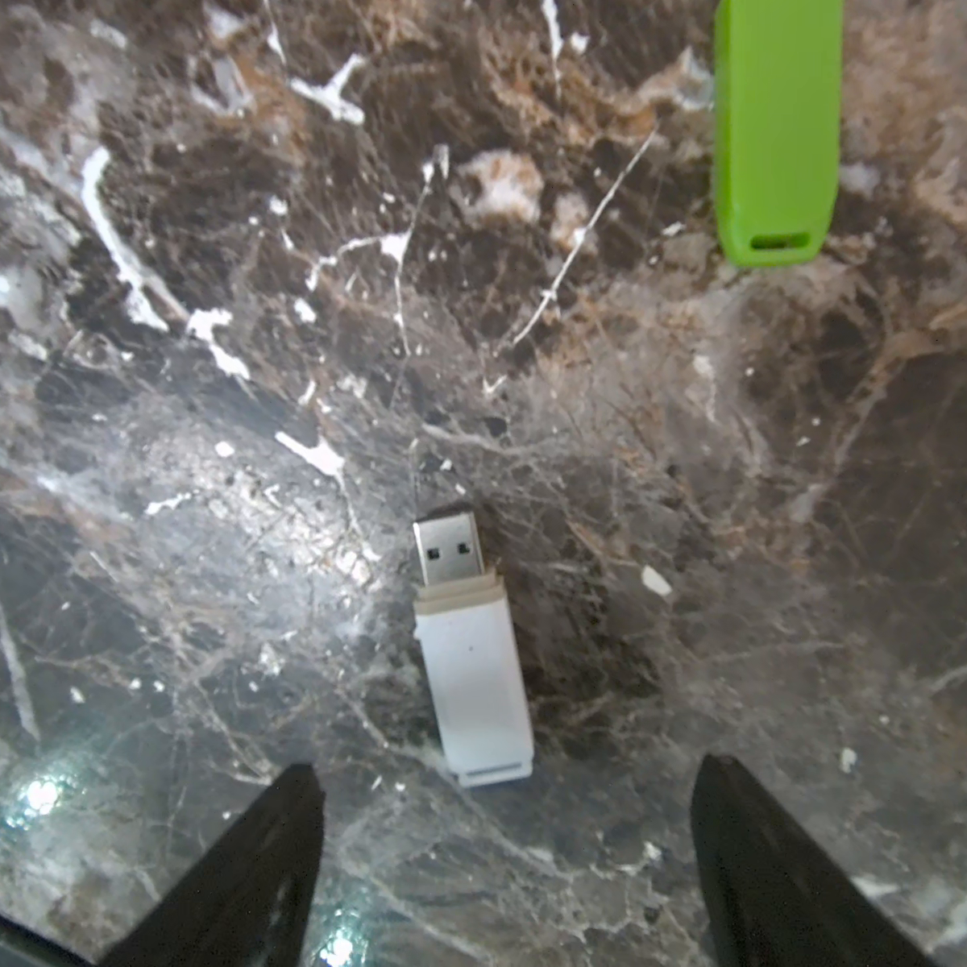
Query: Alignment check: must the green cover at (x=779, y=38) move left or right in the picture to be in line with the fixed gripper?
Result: Left
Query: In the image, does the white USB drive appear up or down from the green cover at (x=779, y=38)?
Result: Down
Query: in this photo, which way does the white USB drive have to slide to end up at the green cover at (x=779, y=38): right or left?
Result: Right
